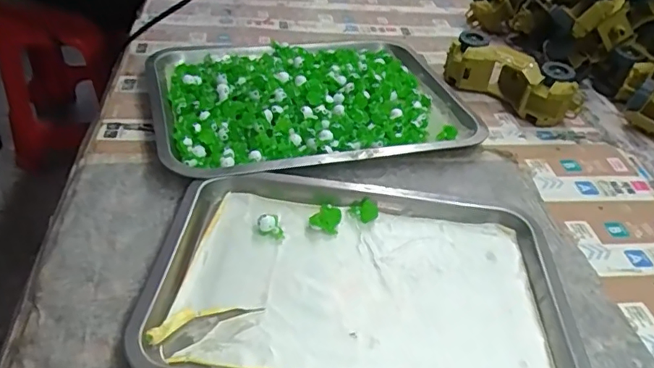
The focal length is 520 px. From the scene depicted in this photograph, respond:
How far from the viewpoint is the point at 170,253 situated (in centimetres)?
41.5

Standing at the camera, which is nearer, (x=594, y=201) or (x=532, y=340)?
(x=532, y=340)

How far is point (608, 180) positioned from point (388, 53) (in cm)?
31.6

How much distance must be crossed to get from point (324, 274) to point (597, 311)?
22.1cm

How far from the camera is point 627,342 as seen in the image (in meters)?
0.396

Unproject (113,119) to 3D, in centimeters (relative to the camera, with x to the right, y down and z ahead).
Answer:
(-22.9, -6.9, 55.6)

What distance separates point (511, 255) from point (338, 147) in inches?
7.71

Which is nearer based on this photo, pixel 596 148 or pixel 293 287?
pixel 293 287

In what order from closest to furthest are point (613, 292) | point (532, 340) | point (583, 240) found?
point (532, 340) → point (613, 292) → point (583, 240)

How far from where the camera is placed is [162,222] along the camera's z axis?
44.2cm

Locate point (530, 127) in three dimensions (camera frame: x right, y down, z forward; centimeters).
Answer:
(24.3, -6.7, 62.0)

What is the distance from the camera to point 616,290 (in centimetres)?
43.5

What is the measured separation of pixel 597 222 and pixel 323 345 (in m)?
0.302

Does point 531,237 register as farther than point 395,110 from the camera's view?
No

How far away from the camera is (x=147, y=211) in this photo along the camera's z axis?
1.482 ft

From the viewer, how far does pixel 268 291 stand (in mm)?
400

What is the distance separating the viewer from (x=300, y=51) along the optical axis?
64.9 cm

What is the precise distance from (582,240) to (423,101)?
240 mm

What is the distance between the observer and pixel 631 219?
1.660 ft

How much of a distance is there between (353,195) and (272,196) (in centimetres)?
7.4

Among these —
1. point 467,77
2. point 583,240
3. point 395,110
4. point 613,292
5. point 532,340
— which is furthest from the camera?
point 467,77

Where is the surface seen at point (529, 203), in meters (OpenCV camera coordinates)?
(0.199, 0.020, 0.512)

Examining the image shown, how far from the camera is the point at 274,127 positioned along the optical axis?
0.531 m
